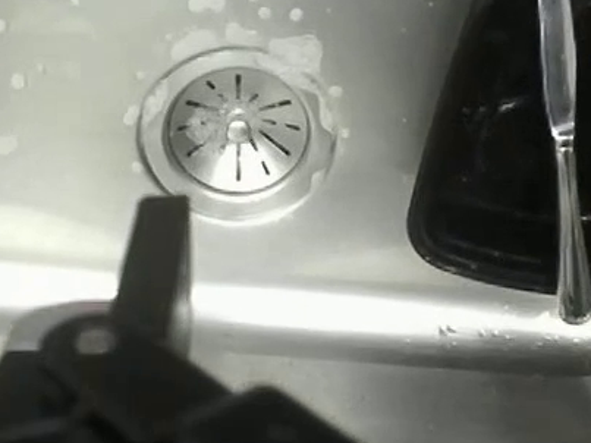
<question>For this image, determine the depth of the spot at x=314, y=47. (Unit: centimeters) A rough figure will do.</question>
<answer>Approximately 61 cm.</answer>
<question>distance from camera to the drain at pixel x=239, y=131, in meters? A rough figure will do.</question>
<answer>Approximately 0.63 m.</answer>
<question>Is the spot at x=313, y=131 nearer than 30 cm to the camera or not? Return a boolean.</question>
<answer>False</answer>
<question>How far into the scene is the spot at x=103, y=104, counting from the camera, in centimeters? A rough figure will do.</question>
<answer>Approximately 62 cm.</answer>
